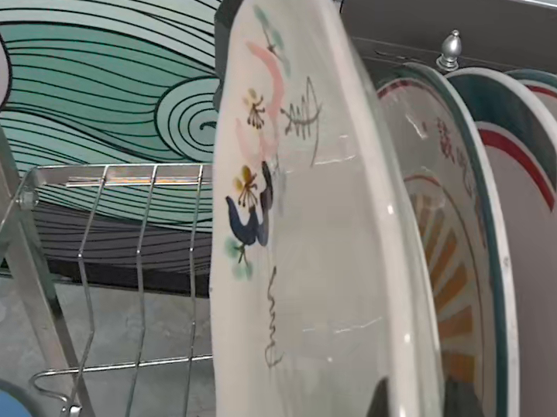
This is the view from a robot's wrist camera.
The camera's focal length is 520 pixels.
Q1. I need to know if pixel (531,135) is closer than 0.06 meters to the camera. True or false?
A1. false

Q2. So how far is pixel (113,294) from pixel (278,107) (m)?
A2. 0.54

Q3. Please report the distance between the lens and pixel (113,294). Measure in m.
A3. 0.67

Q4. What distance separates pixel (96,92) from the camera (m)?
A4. 0.56

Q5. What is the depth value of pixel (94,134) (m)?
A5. 0.59

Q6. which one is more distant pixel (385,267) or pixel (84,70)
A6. pixel (84,70)

